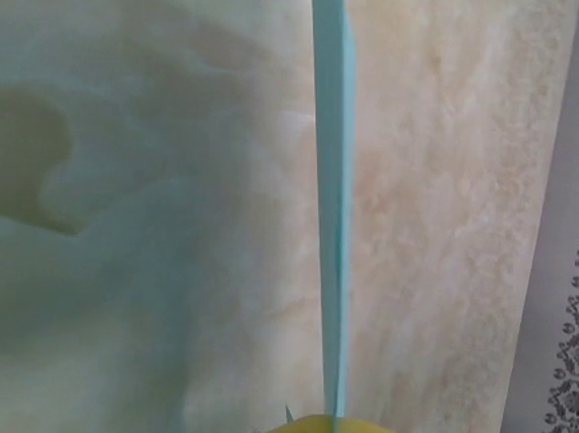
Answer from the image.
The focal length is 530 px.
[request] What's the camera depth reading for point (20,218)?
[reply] Roughly 10.4 cm.
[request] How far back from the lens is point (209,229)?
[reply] Roughly 14.6 cm.
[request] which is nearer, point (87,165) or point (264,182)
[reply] Point (87,165).
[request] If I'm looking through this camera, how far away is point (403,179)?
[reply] Roughly 24.8 cm.
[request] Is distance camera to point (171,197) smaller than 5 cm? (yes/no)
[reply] No.
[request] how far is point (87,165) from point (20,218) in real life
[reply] Roughly 1.8 cm.
